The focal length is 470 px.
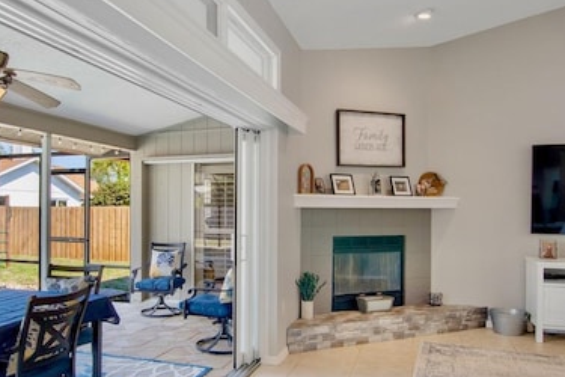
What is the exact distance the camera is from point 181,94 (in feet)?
9.06

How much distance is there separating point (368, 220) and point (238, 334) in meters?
2.25

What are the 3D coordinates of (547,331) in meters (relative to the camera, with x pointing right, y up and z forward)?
(2.71, -1.50, 5.26)

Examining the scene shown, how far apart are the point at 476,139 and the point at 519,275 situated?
1.59m

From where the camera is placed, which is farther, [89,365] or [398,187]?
[398,187]

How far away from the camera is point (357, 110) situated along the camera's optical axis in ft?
17.9

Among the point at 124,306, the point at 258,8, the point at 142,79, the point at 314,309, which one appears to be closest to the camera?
the point at 142,79

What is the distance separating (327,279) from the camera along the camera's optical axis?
524 cm

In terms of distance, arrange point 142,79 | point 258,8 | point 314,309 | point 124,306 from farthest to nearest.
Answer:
point 124,306, point 314,309, point 258,8, point 142,79

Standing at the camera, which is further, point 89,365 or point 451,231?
point 451,231

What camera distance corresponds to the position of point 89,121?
602 centimetres

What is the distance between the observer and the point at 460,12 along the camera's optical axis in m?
5.07

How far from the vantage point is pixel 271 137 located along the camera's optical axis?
418 cm

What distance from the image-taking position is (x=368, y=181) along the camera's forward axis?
5554mm

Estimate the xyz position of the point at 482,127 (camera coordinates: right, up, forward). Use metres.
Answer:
(2.21, 0.66, 5.82)

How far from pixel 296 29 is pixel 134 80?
8.63 feet

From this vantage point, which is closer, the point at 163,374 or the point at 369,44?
the point at 163,374

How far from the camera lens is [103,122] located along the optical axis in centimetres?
609

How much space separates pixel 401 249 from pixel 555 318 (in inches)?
63.4

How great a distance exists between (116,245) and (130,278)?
2.05 feet

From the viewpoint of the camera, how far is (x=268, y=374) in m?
3.86

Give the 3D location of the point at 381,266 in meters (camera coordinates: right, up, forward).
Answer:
(1.12, -0.91, 5.64)

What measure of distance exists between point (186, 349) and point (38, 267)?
2992 mm
